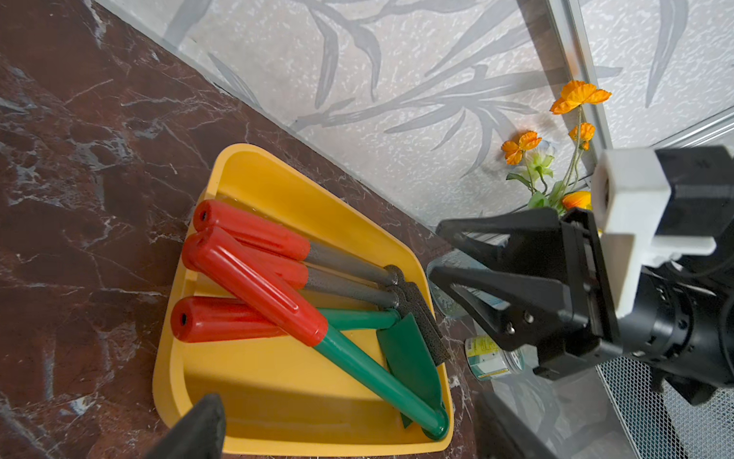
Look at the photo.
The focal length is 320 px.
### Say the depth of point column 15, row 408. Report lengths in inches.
7.0 inches

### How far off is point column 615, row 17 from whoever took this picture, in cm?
49.3 centimeters

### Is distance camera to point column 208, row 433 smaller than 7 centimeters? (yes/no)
No

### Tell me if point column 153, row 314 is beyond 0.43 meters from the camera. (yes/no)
No

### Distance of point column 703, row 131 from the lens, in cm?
69.7 centimeters

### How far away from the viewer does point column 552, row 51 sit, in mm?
522 millimeters

